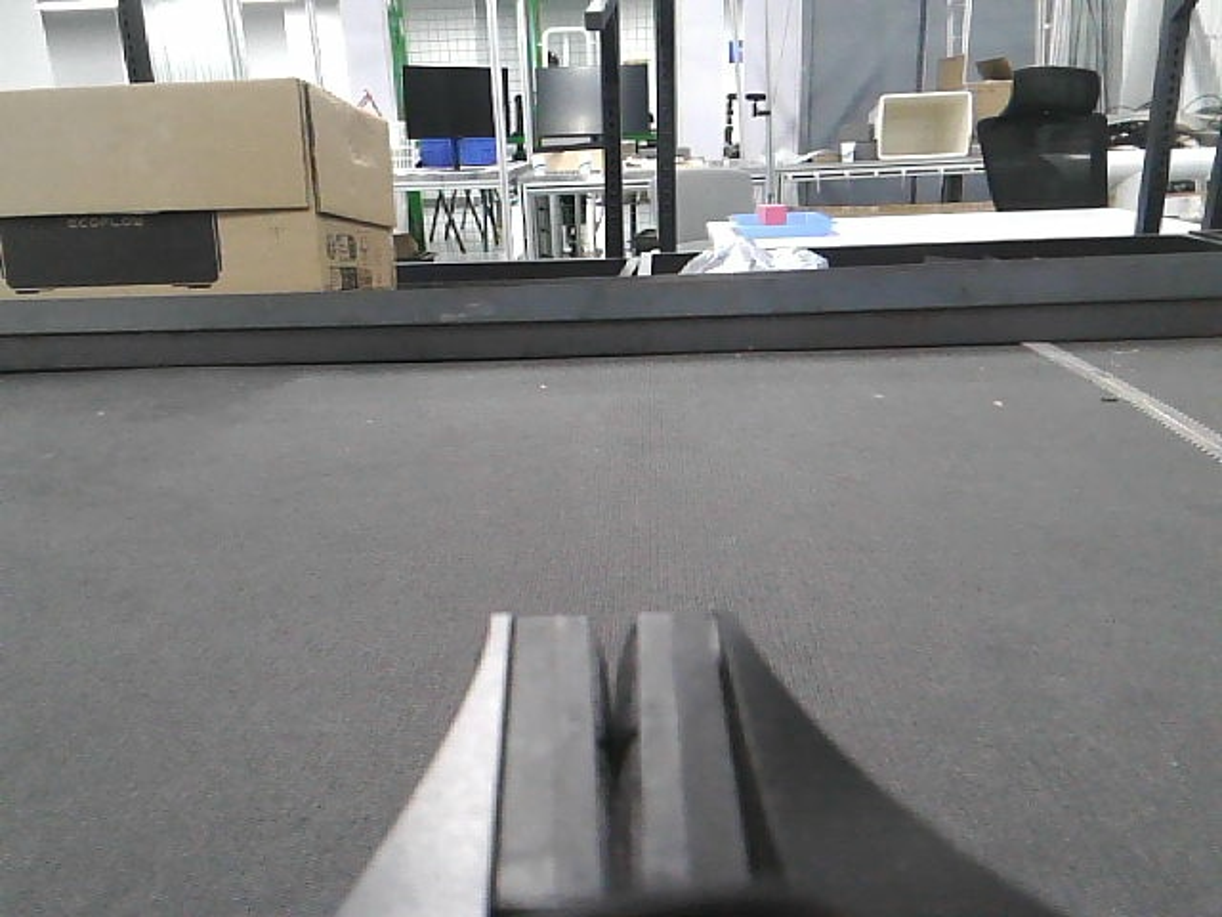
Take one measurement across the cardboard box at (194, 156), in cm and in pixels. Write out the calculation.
Actual size ≈ 20.5 cm
Edge pixels: (193, 84), (198, 290)
Size in pixels = √((198 − 193)² + (290 − 84)²) = 206 px
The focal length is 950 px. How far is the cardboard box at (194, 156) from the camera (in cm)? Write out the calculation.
Distance from the camera = focal length × actual size / size in pixels = 950 × 20.5 / 206 = 94.5 cm
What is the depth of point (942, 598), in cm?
47.4
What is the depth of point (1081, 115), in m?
2.66
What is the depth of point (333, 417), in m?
0.83
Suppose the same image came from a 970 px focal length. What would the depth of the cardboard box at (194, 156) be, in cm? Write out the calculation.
Distance from the camera = focal length × actual size / size in pixels = 970 × 20.5 / 206 = 96.5 cm
